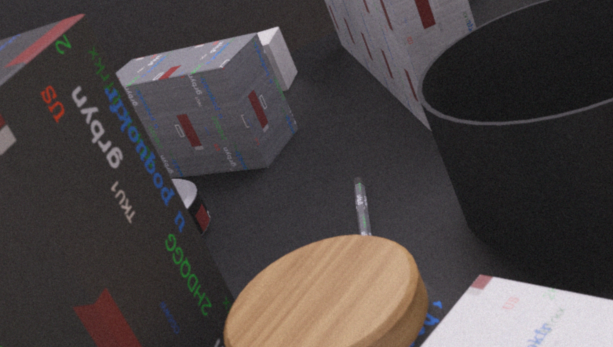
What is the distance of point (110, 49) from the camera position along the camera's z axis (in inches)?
40.95

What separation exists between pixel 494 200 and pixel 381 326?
0.248m

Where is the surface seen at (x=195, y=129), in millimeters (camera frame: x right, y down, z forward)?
(-98, -39, 744)

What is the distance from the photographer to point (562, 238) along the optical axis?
0.470 metres

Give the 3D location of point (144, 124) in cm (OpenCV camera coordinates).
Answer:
(-14.8, -4.5, 76.7)

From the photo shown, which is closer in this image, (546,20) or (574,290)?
(574,290)

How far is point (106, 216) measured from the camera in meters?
0.270

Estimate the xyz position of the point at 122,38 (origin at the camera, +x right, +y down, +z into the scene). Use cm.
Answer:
(-22.7, -16.8, 103.9)

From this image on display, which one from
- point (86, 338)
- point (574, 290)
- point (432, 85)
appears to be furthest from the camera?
point (432, 85)

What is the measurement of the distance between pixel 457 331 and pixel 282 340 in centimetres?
6.5

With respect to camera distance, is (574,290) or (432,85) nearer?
(574,290)

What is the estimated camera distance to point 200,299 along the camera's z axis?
31.2cm

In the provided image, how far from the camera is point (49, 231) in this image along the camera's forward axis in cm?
24.5

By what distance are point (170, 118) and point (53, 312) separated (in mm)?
495

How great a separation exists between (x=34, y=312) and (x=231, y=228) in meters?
0.399

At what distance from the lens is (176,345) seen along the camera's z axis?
0.958ft

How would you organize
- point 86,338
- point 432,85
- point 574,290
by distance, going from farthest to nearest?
point 432,85, point 574,290, point 86,338

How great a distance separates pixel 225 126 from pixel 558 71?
0.932 feet

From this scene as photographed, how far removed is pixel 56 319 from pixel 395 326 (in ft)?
0.349

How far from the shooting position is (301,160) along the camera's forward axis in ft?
2.369

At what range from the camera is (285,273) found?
0.970 feet

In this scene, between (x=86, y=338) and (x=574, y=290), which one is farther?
(x=574, y=290)

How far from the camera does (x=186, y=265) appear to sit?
307 millimetres
